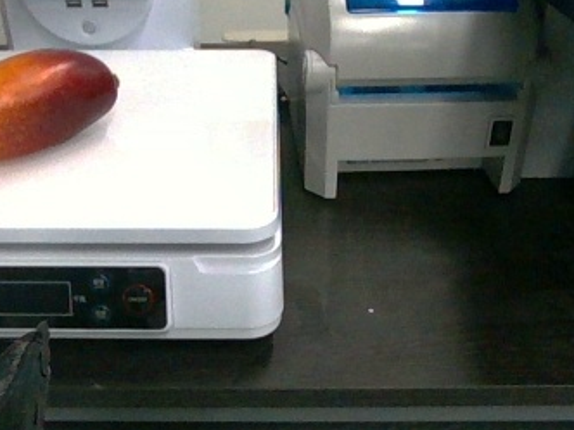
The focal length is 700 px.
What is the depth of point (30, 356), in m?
0.093
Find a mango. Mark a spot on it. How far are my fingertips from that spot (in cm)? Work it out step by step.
Where the fingertips would meet: pixel (323, 351), depth ≈ 10.1 cm
Mango: pixel (16, 107), depth ≈ 40.3 cm
Forward = object depth - fingertip depth = 40.3 - 10.1 = 30.2 cm
Right of the fingertips ≈ -15.0 cm
Down from the fingertips ≈ -7.2 cm
Distance = √(forward² + right² + down²) = √(30.2² + (-15.0)² + (-7.2)²) = 34.5 cm
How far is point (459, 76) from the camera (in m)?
0.510
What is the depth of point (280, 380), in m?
0.389
